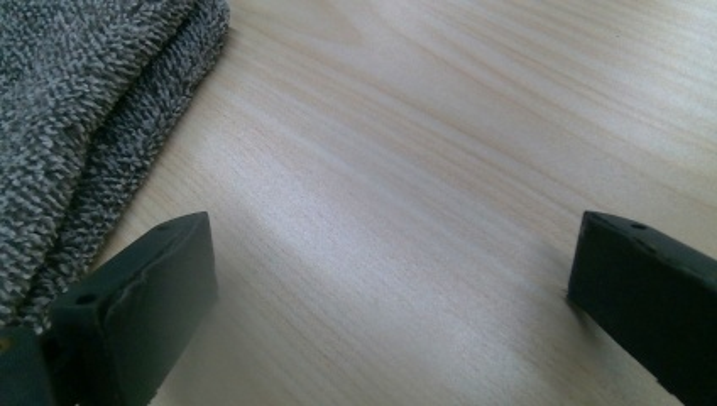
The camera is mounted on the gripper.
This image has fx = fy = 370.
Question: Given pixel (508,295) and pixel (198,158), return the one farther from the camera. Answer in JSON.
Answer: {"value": "pixel (198,158)"}

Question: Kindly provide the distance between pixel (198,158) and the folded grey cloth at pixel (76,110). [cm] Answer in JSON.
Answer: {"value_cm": 3.3}

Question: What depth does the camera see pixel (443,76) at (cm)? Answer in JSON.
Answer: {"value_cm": 13.0}

